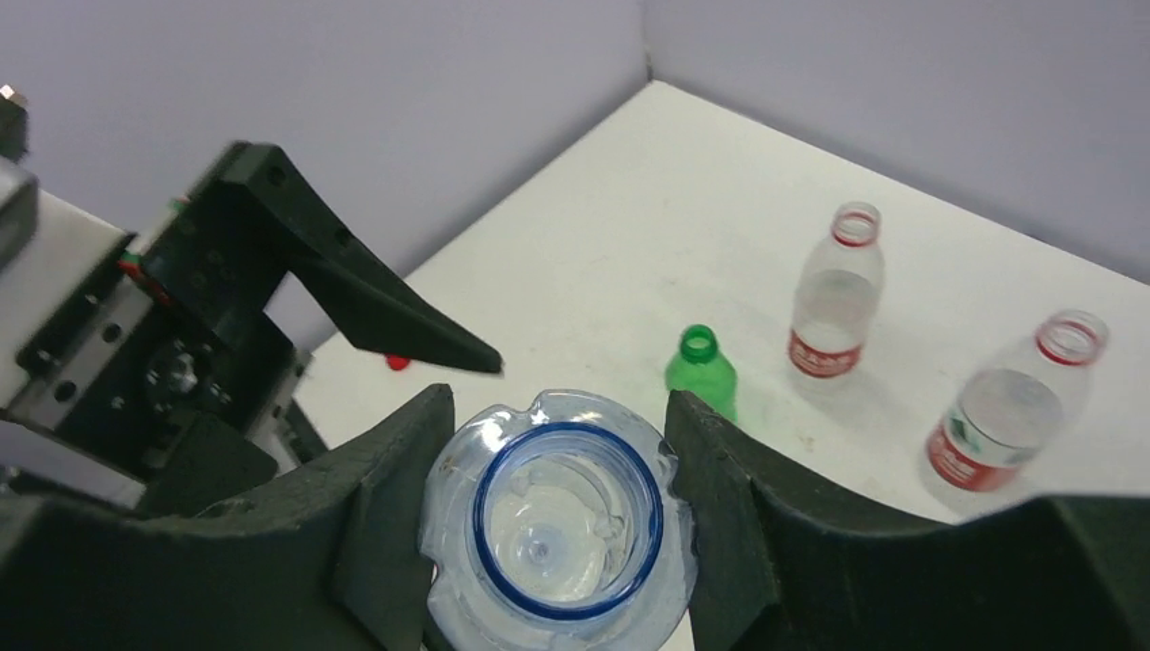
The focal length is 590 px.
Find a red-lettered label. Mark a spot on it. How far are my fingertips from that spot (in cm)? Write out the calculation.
Where the fingertips would meet: at (558, 397), depth ≈ 14.9 cm
Red-lettered label: at (825, 365), depth ≈ 52.9 cm
Forward = object depth − fingertip depth = 52.9 − 14.9 = 38.0 cm
Right of the fingertips ≈ 23.2 cm
Down from the fingertips ≈ 1.9 cm
Straight-line distance = √(forward² + right² + down²) = √(38.0² + 23.2² + 1.9²) = 44.6 cm
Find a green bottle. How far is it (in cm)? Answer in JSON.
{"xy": [700, 372], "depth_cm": 47.4}
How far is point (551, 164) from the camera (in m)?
0.86
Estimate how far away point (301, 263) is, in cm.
21.9
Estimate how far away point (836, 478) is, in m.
0.54
